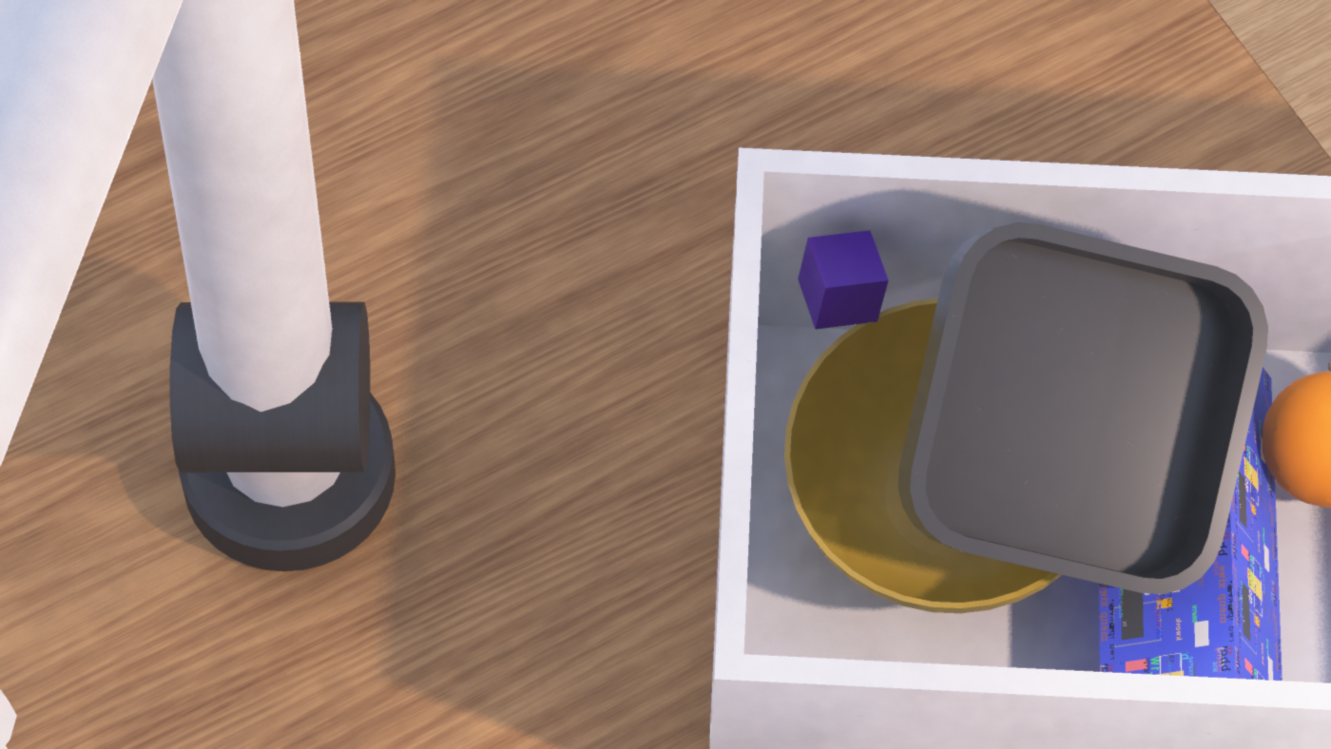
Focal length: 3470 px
### what is distance of the tray located at column 1083, row 407 to the camera
a) 9 feet
b) 6 feet
b

### Between the tray located at column 1083, row 407 and the spot at pixel column 982, row 86, how far is it?
a) 2 feet
b) 4 feet
c) 1 foot
c

### Can you tell me which is farther away, the block located at column 842, row 279 or the spot at pixel column 1306, row 109?
a) the block located at column 842, row 279
b) the spot at pixel column 1306, row 109
b

